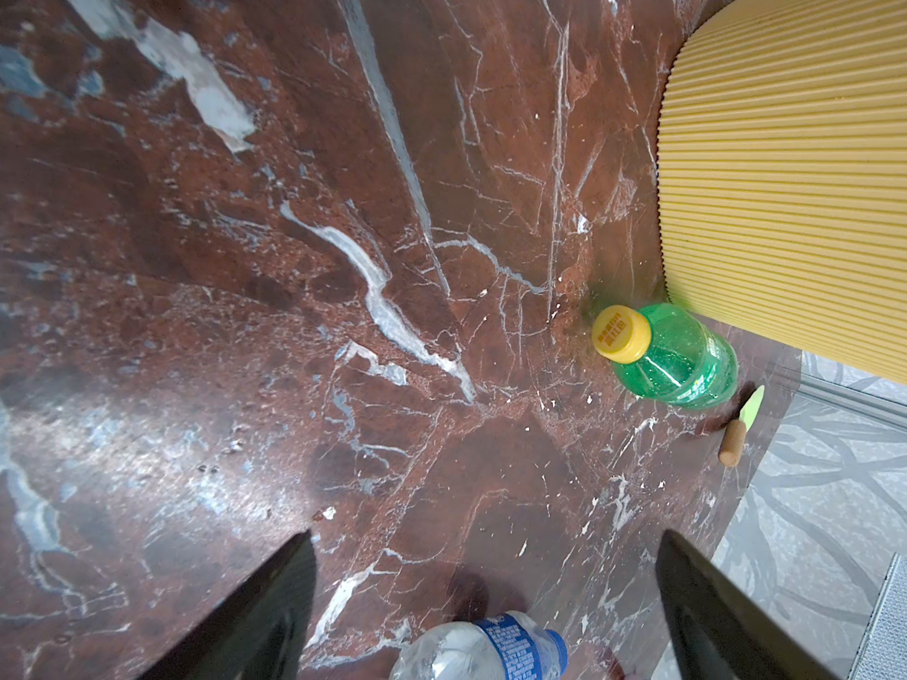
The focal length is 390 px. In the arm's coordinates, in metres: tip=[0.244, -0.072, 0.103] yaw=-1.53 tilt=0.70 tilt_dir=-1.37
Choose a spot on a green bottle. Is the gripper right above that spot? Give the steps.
Green bottle: pixel (676, 359)
Going straight down, the gripper lands at: (334, 396)
Gap right in the picture: about 0.187 m
Gap up in the picture: about -0.020 m (measured parallel to the ground, though from here the point appears above the landing spot)
Picture right, in the arm's axes = (cos(yaw), sin(yaw)) = (cos(-1.53), sin(-1.53)) = (0.041, -0.999)
Picture up, in the arm's axes = (-sin(yaw), cos(yaw)) = (0.999, 0.041)
Move = gap right * picture right + gap up * picture up = 0.187 * (0.041, -0.999) + (-0.020) * (0.999, 0.041) = (-0.012, -0.188) m
Target = tip + move = (0.244, -0.072) + (-0.012, -0.188) = (0.232, -0.260) m
Length of the move = sqrt((-0.012)^2 + (-0.188)^2) = 0.188 m
Lined up (within 0.02 m)? 0.188 >= 0.02, so no
